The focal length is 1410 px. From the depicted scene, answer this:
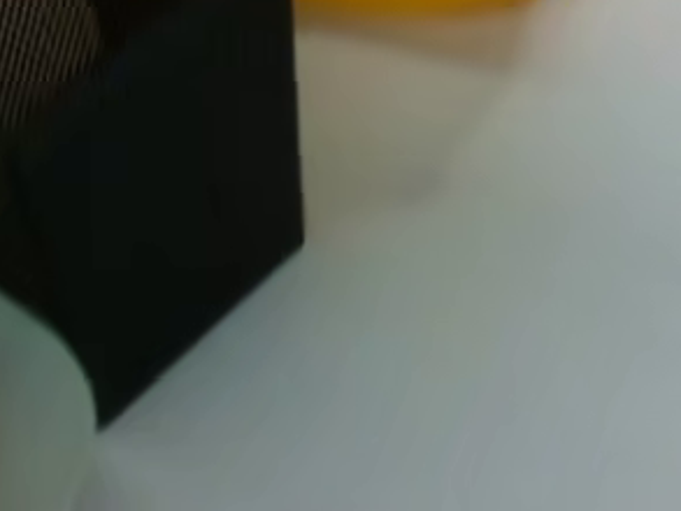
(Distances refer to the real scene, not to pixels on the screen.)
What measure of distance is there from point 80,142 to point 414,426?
0.13 metres

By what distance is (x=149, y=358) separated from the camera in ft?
1.03

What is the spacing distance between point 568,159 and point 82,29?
0.14 meters

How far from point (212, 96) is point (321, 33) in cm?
16.1

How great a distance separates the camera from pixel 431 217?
38.6 centimetres

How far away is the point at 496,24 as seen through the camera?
0.43m

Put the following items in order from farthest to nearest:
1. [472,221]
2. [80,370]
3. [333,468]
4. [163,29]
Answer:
1. [472,221]
2. [333,468]
3. [80,370]
4. [163,29]

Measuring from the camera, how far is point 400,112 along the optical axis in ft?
1.34

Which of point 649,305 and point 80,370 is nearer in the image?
point 80,370

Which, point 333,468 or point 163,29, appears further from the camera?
point 333,468

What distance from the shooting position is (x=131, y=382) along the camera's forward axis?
0.31 m

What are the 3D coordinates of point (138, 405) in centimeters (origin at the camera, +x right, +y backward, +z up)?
(-4.9, -34.5, -3.7)

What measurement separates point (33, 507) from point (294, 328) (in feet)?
0.35

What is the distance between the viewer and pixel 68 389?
0.28m

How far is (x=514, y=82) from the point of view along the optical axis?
1.372ft

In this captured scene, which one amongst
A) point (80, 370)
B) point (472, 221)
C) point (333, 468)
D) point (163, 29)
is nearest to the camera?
point (163, 29)

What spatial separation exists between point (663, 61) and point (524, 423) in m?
0.13

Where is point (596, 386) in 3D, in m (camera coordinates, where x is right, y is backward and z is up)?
(0.061, -0.354, -0.032)

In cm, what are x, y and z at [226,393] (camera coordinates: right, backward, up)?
(-2.8, -34.9, -3.4)

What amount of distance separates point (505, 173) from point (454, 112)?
0.03 metres

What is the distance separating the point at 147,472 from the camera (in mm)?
334

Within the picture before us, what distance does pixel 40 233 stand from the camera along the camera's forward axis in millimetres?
253
